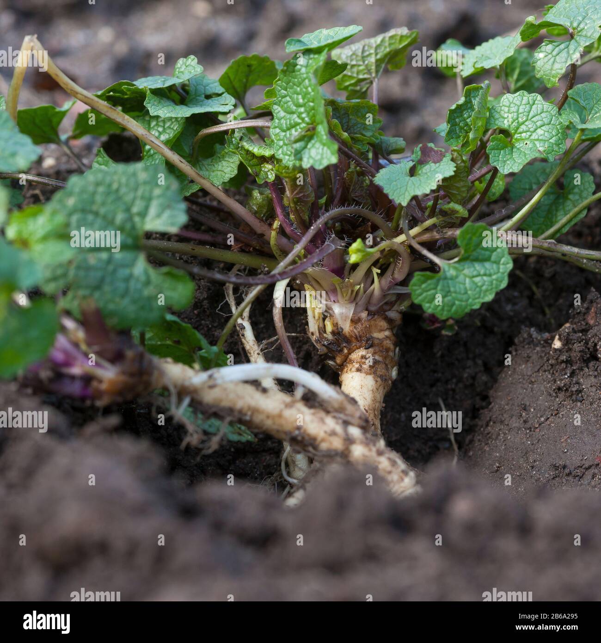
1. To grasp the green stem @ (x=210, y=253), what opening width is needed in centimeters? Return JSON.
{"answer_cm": 0.3}
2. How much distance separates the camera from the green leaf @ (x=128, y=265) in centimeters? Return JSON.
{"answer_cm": 24.1}
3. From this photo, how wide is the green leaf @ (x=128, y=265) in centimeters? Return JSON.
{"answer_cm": 4.1}
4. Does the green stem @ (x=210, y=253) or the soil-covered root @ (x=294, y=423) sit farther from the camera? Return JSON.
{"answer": "green stem"}
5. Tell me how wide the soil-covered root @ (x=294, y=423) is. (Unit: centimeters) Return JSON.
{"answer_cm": 1.2}
